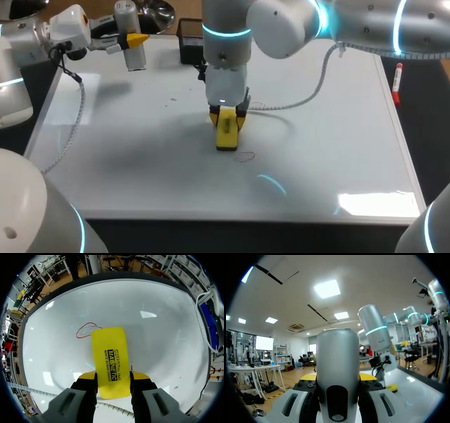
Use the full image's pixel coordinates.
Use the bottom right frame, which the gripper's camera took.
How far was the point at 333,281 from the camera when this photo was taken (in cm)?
135.9

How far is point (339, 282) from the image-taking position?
1469 millimetres

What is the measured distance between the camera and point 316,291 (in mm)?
1686

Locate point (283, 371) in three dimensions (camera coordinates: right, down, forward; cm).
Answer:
(-325.7, 171.5, 309.4)

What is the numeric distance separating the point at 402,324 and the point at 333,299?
447.7cm

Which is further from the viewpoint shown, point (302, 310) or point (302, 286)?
point (302, 310)

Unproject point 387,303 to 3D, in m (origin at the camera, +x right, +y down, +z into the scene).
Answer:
(1.972, -1.604, 2.319)

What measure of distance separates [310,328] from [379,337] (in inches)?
186.24

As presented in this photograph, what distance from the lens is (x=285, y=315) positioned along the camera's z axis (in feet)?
7.745

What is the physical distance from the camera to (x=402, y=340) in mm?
4109

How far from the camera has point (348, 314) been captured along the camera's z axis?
3417mm

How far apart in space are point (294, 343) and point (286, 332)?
97.9 cm

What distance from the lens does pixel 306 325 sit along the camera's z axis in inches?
154.37

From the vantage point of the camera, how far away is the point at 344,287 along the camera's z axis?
1666 millimetres

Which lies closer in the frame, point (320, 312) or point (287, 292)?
point (287, 292)

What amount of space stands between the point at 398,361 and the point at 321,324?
4.443 meters

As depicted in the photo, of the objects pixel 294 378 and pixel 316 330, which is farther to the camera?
pixel 316 330
